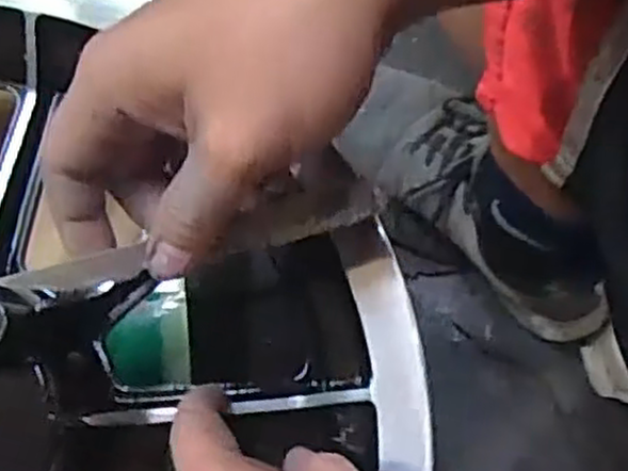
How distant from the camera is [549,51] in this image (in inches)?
14.33

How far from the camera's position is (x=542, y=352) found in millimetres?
687

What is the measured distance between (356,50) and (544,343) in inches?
19.86

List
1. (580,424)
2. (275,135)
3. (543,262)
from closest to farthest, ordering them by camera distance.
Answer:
(275,135) < (543,262) < (580,424)

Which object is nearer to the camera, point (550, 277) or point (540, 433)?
point (550, 277)

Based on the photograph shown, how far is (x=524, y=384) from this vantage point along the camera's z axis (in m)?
0.679

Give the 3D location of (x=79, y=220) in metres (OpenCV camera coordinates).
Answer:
(-0.082, -0.005, 0.282)

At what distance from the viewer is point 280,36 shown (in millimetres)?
231

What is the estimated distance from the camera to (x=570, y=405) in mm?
670

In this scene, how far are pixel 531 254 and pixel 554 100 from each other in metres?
0.240

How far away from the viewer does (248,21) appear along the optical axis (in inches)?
9.15

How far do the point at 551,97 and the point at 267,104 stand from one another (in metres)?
0.191

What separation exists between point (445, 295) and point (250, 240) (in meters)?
0.451

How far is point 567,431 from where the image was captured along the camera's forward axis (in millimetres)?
664

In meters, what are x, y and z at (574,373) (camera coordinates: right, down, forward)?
(0.215, 0.114, 0.680)

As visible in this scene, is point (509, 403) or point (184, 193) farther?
point (509, 403)

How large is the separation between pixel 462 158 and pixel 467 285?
12.7 centimetres

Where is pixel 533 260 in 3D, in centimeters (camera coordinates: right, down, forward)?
(16.1, 1.8, 60.1)

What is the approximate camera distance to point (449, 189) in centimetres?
62.9

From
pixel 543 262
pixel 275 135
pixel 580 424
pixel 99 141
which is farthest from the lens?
pixel 580 424

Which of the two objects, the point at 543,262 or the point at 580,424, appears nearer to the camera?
the point at 543,262

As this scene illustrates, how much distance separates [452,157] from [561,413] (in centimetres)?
22.8

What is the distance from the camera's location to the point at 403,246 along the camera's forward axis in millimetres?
724
